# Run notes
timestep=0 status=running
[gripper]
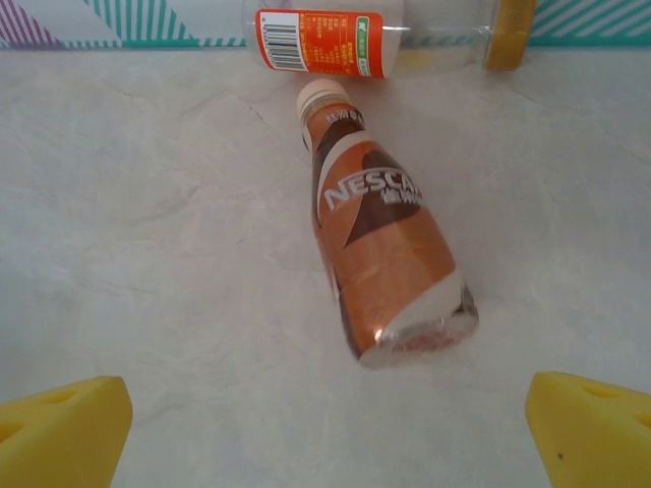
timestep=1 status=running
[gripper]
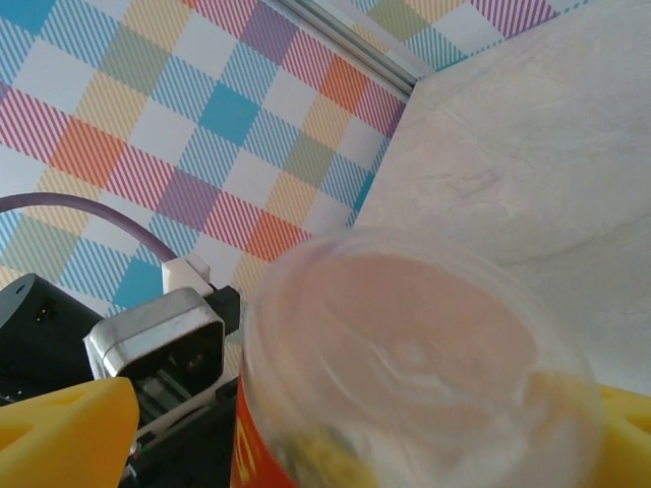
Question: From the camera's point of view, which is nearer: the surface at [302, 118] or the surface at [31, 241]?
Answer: The surface at [31, 241].

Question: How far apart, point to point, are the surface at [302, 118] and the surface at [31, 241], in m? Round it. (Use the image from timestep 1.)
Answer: Approximately 0.51 m.

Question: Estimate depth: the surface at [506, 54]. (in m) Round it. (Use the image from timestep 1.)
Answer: Approximately 0.58 m.

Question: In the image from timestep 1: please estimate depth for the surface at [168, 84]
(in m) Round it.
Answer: Approximately 0.68 m.

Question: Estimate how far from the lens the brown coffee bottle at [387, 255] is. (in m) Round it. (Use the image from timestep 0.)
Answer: Approximately 0.16 m.

